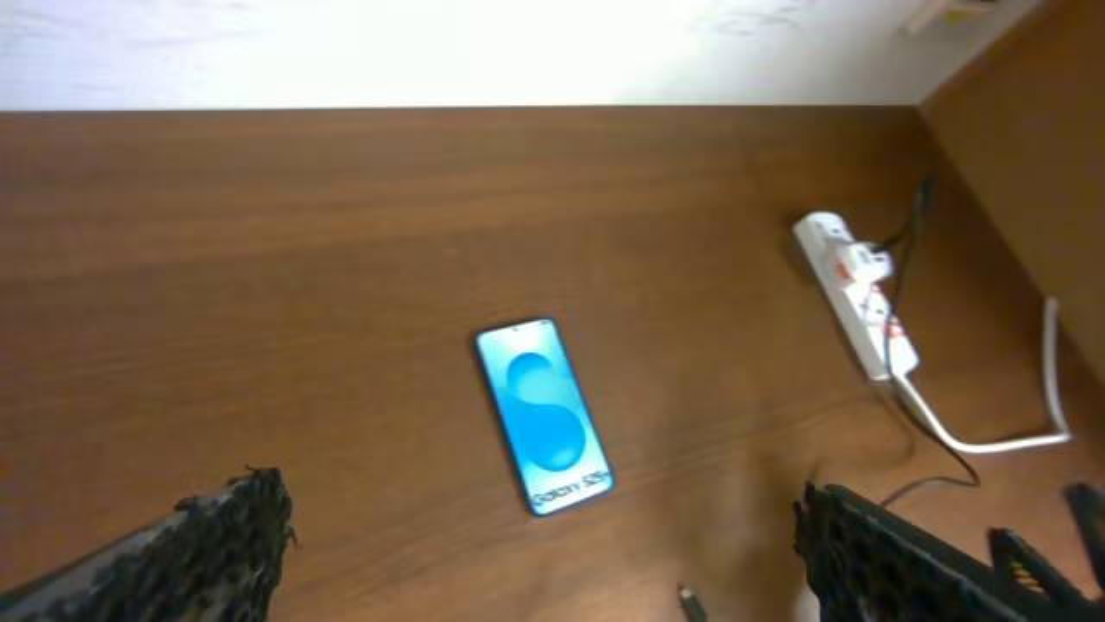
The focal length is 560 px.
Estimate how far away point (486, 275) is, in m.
0.52
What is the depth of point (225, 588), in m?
0.08
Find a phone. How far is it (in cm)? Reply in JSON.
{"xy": [565, 474], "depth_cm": 45.3}
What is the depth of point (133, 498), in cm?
35.8
